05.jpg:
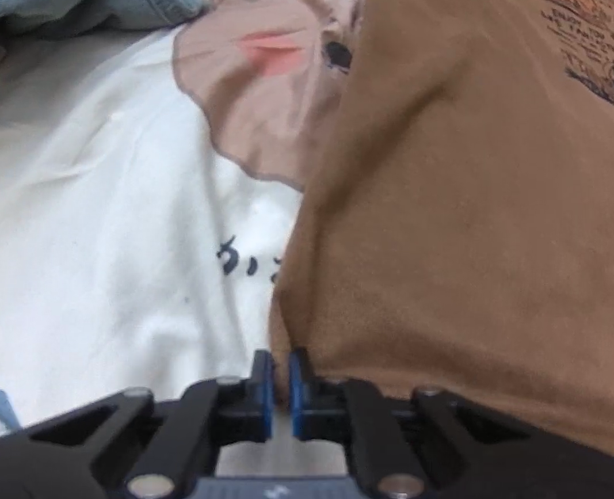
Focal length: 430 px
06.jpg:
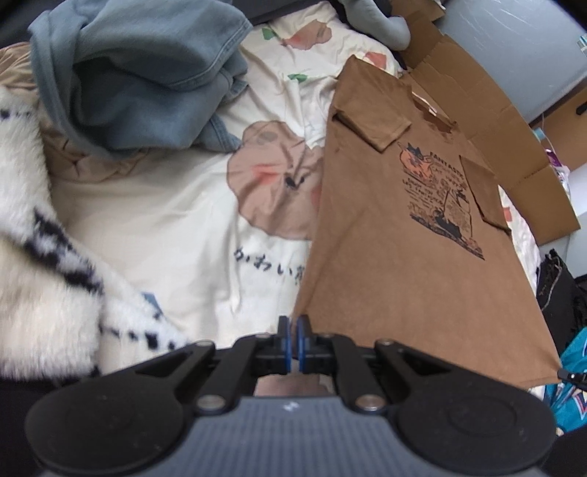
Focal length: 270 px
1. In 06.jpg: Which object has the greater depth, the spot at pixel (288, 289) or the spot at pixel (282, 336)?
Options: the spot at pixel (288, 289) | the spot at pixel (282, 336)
the spot at pixel (288, 289)
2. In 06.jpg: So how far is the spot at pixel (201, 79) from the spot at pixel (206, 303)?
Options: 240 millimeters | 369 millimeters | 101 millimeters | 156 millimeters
240 millimeters
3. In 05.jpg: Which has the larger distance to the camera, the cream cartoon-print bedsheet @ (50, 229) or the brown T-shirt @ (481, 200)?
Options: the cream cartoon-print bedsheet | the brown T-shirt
the brown T-shirt
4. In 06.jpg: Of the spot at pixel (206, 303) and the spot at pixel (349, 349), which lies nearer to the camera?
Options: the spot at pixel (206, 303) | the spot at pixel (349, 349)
the spot at pixel (349, 349)
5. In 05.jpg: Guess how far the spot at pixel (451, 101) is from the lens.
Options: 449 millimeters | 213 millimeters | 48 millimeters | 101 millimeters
213 millimeters
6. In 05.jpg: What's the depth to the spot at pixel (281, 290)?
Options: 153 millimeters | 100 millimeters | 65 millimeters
153 millimeters
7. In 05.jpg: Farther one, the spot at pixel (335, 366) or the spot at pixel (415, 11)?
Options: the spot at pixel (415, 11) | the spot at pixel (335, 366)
the spot at pixel (415, 11)
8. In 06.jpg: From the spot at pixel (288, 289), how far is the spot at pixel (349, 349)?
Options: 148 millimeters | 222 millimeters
222 millimeters
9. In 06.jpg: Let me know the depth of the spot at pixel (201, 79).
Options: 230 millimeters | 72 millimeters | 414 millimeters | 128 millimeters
230 millimeters
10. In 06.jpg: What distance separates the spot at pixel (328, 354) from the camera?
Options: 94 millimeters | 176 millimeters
94 millimeters
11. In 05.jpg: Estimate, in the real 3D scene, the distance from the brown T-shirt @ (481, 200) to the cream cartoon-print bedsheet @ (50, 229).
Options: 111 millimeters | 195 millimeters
195 millimeters
